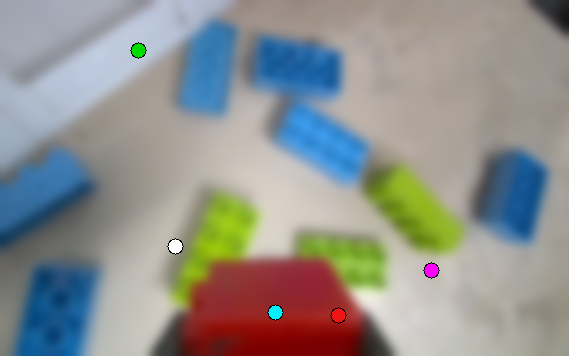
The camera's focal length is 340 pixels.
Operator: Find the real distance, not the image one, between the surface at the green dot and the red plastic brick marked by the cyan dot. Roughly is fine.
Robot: 17 centimeters
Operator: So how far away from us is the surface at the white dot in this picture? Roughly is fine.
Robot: 22 centimeters
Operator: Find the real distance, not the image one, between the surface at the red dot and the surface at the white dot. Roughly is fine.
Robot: 16 centimeters
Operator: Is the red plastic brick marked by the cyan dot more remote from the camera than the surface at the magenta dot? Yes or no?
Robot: no
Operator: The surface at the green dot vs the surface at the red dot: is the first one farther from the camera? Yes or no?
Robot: yes
